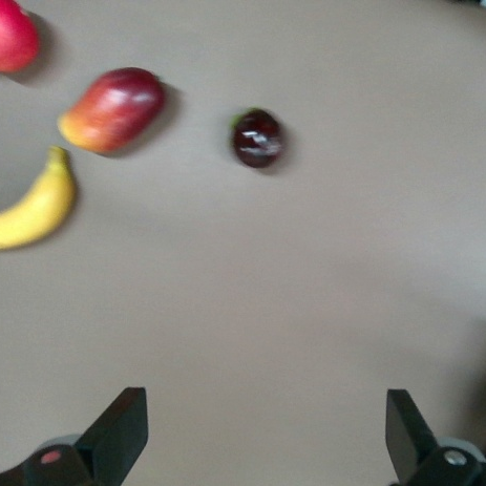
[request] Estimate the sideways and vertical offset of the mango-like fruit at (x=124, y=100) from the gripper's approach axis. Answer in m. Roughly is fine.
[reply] Left: 0.16 m; up: 0.20 m
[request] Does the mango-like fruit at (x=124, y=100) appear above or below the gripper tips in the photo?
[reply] Above
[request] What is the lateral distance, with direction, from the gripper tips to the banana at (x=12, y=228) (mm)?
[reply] Left: 306 mm
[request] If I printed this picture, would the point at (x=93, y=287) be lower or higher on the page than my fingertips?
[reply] Higher
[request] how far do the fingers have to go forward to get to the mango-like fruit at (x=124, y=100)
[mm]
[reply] 268 mm
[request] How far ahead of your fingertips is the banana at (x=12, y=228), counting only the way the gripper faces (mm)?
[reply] 297 mm
